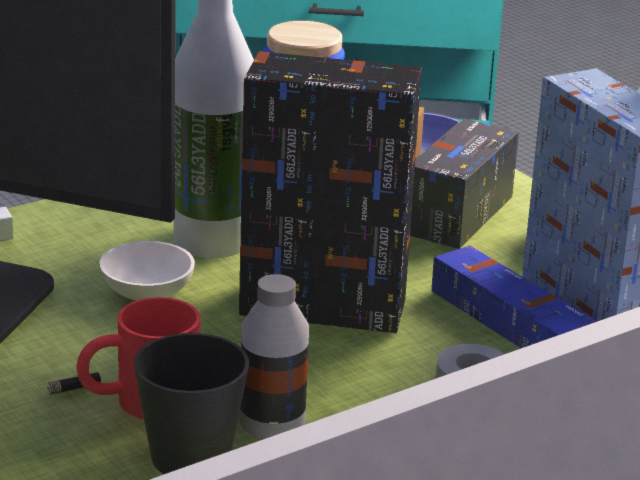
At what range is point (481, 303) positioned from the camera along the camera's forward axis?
1601 millimetres

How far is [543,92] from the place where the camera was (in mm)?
1576

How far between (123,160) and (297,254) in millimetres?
194

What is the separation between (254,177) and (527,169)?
96.39 inches

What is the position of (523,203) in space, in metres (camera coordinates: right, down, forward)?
(0.212, -0.038, 1.836)

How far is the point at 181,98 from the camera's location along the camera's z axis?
1.64m

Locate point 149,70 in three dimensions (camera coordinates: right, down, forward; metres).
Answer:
(-0.137, -0.136, 1.416)

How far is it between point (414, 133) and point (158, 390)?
35.7 centimetres

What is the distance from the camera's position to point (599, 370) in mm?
1167

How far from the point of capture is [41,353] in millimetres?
1532

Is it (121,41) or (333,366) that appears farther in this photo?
(333,366)

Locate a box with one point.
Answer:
(502, 298)

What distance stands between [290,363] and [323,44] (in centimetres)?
52.3

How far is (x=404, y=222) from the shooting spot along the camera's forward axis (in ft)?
5.04

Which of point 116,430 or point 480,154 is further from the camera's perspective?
point 480,154

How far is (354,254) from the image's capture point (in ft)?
5.11

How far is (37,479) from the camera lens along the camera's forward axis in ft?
4.48
